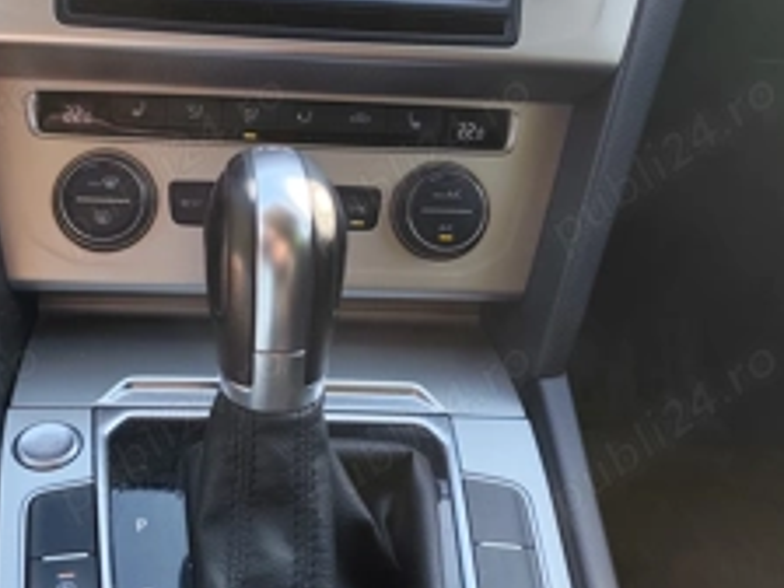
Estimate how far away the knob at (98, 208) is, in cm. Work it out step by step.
Edges: (52, 201), (157, 201)
Physical span ~ 4.4 cm
Span in pixels = 157 - 52 = 105 px
Focal length ~ 930 px
Distance from the camera = focal length * physical span / span in pixels = 930 * 4.4 / 105 = 39.0 cm
